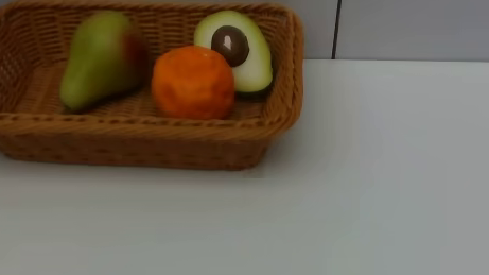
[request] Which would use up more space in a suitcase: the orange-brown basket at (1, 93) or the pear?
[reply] The orange-brown basket.
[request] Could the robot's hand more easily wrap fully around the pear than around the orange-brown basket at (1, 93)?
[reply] Yes.
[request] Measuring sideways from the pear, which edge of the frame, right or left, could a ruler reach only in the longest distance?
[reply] Right.
